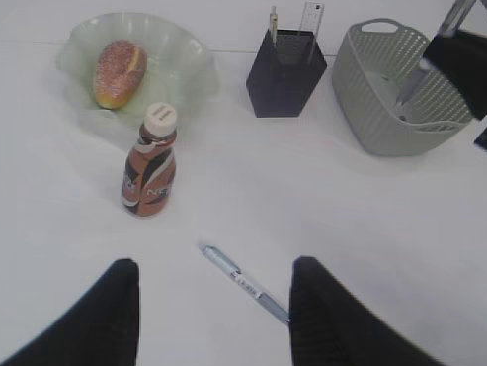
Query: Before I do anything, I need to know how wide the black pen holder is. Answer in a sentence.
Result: For the black pen holder, the width is 9.5 cm.
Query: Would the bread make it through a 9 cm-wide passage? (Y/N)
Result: Y.
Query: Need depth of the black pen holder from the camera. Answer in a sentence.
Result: From the viewpoint of this photo, the black pen holder is 64.4 cm away.
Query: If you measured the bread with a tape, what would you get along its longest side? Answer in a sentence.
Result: At full length, the bread measures close to 9.6 cm.
